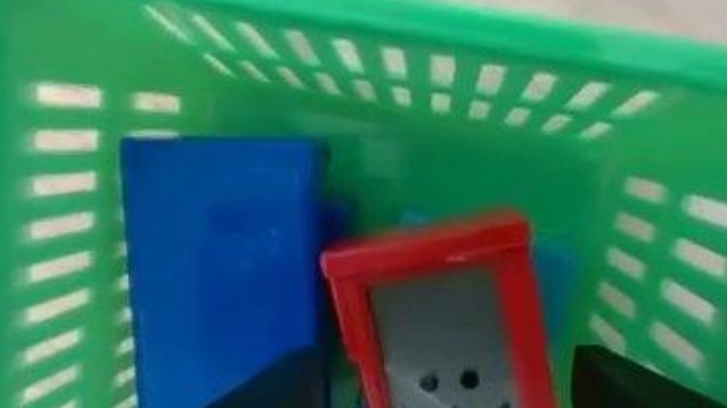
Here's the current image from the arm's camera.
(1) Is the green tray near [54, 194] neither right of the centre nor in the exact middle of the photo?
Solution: yes
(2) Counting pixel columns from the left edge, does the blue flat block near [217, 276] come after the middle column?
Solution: no
